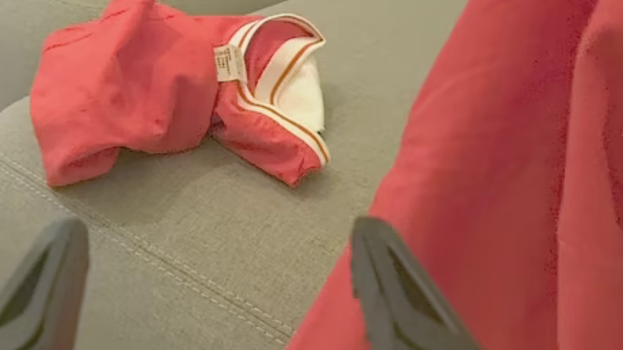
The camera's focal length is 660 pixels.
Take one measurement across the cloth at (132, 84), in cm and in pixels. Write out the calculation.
Physical size ≈ 20.9 cm
Endpoints: (31, 85), (318, 84)
Size in pixels = √((318 − 31)² + (85 − 84)²) = 287 px
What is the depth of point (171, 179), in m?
0.456
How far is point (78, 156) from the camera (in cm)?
43.8
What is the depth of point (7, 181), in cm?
49.4
